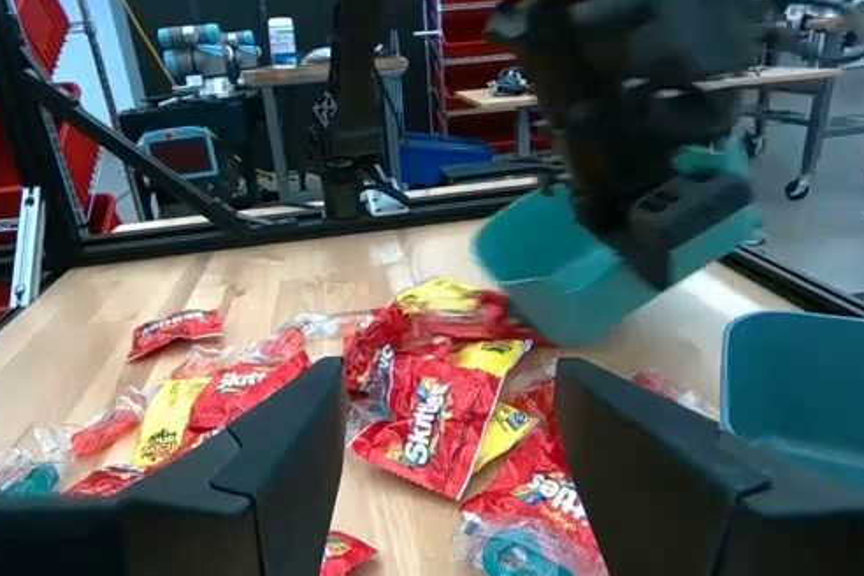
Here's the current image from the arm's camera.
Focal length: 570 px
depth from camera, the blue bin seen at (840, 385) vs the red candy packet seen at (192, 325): closer
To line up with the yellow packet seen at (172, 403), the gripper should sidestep left.
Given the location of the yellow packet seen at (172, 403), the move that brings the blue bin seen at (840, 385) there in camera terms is 38.4 cm to the left, 2.9 cm down and 9.4 cm forward.
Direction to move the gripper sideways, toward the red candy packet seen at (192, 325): left.
